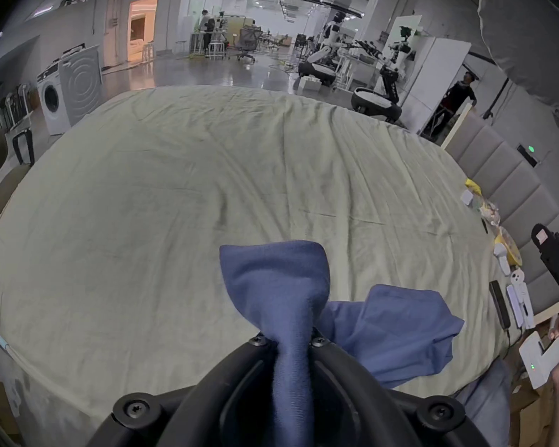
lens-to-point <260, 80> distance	114.8 inches
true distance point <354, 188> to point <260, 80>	135.6 inches
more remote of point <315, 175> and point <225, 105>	point <225, 105>
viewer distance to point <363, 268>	12.7 inches
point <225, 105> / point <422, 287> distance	31.3 inches
